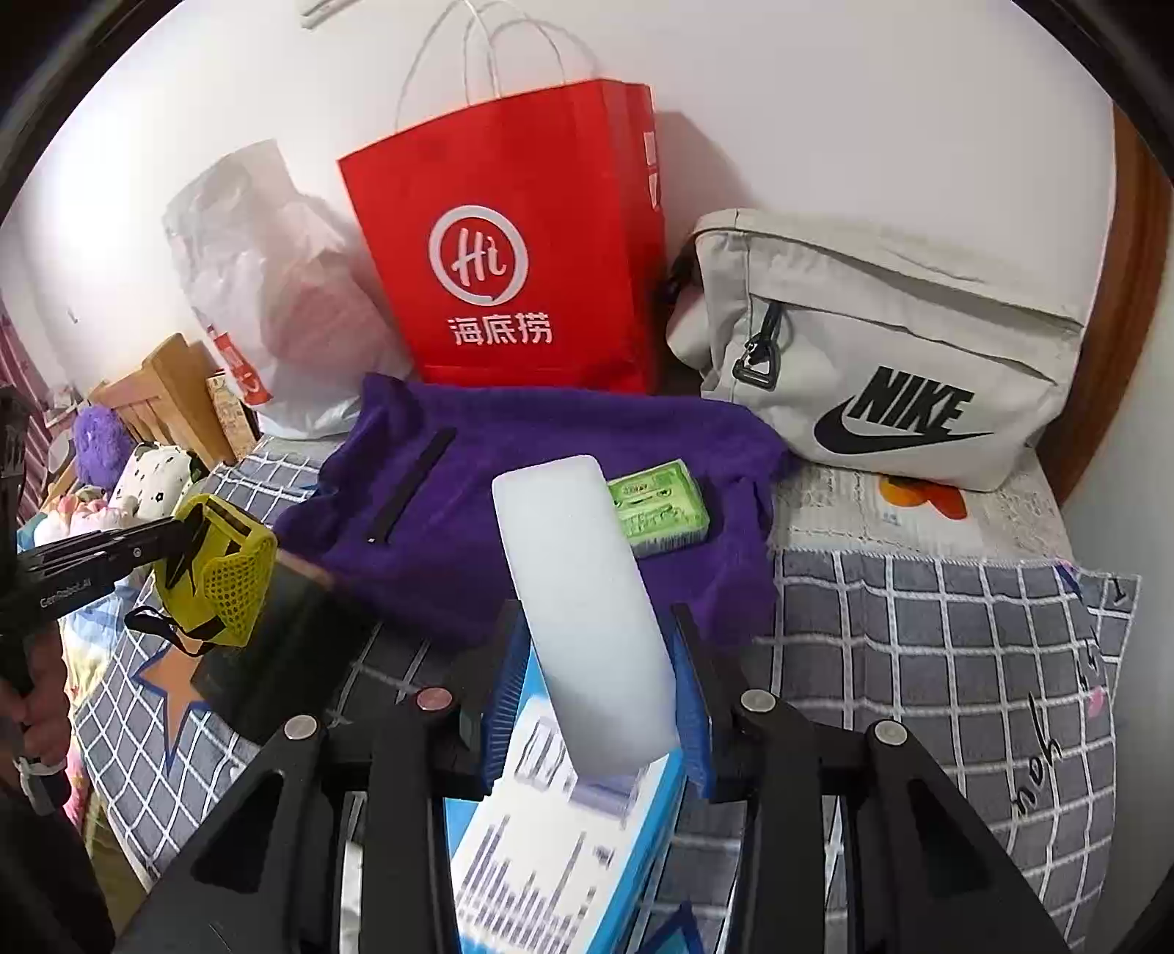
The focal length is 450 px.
Would getting the green packet to the white foam block seen at <596, 637> involve moving it closer to the camera or farther from the camera? -> closer
is the white foam block seen at <596, 637> more than 1 centimeter across -> yes
